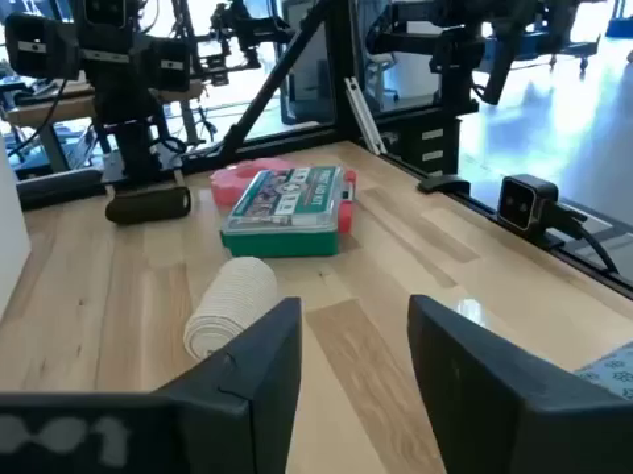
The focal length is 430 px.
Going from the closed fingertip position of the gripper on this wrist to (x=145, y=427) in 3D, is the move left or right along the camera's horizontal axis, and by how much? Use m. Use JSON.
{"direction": "left", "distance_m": 0.025}

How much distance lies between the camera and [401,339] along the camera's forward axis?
31.6cm

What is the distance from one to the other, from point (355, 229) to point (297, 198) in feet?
0.248

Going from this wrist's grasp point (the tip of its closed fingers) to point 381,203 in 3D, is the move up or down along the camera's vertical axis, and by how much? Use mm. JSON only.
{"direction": "up", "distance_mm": 62}

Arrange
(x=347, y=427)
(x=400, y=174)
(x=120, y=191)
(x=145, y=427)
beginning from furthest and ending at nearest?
(x=120, y=191)
(x=400, y=174)
(x=347, y=427)
(x=145, y=427)

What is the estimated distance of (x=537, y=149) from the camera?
2865 mm

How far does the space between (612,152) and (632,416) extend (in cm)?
328.0

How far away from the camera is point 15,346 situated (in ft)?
1.191

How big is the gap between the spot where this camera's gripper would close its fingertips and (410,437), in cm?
17.1

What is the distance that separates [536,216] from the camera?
0.396 m

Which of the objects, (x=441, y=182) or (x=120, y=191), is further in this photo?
(x=120, y=191)

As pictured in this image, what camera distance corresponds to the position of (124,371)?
12.65 inches

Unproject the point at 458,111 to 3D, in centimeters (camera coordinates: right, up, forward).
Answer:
(27.4, 24.3, 82.2)

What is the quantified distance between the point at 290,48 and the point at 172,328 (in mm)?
522

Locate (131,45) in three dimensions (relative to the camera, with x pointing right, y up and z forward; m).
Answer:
(-0.220, 0.228, 0.506)

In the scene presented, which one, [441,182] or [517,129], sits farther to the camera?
[517,129]

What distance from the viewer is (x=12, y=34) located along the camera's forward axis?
0.451 meters

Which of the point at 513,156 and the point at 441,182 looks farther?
the point at 513,156

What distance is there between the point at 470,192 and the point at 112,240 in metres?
0.446

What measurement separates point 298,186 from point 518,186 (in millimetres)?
225

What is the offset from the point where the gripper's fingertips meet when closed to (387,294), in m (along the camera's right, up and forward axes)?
(0.050, -0.029, 0.257)

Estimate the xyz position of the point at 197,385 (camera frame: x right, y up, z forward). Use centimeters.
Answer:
(-1.7, -2.2, 6.2)

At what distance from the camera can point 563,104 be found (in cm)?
363.4

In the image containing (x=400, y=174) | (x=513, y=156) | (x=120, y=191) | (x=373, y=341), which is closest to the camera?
(x=373, y=341)

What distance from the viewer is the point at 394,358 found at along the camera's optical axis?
30.0 centimetres

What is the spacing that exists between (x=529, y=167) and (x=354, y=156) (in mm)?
2323

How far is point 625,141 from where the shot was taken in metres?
2.802
